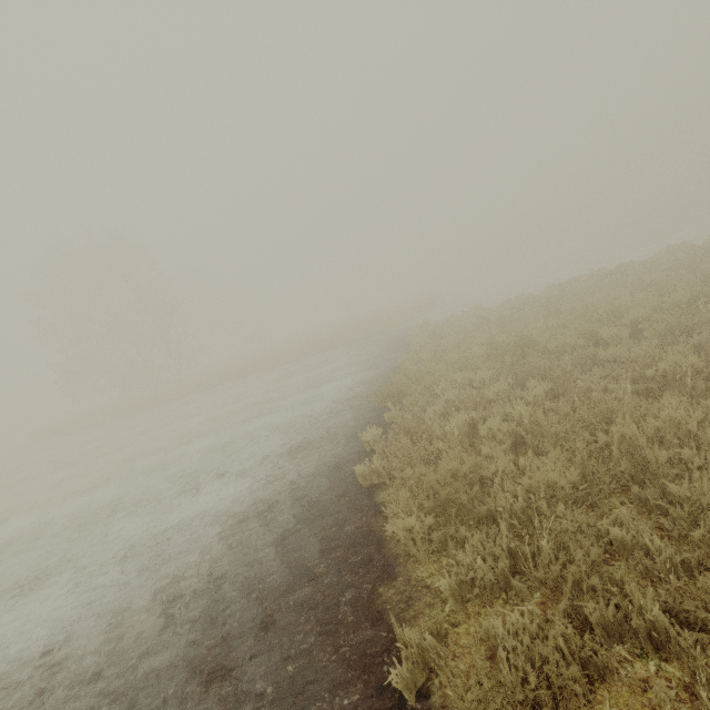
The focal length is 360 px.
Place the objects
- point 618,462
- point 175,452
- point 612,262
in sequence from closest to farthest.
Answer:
point 618,462, point 175,452, point 612,262

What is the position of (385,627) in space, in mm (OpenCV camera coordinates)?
(270, 2408, 3139)

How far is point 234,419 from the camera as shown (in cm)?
1389

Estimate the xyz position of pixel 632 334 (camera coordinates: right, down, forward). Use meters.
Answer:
(6.19, -0.46, 7.91)

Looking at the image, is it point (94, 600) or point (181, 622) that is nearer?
point (181, 622)

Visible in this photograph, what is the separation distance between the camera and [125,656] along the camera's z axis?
3855mm

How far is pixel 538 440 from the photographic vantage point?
185 inches

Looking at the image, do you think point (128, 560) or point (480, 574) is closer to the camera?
point (480, 574)

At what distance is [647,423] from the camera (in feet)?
13.3

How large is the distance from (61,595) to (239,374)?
2159 centimetres

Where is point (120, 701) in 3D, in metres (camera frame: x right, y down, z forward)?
(-2.20, 3.25, 3.33)

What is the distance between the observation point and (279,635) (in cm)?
344

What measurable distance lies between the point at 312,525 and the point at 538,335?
833 centimetres

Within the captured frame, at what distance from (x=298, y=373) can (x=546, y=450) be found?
1673 cm

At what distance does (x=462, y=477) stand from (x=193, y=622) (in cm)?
345

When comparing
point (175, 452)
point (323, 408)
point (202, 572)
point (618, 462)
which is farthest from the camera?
point (175, 452)

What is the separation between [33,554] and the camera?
7586 mm

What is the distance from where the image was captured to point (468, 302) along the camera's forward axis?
90.6 ft

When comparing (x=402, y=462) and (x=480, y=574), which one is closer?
(x=480, y=574)

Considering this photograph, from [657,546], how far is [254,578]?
13.5 ft

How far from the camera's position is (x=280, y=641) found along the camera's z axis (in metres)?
3.36

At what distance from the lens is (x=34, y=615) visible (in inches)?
207

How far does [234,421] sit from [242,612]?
34.1ft
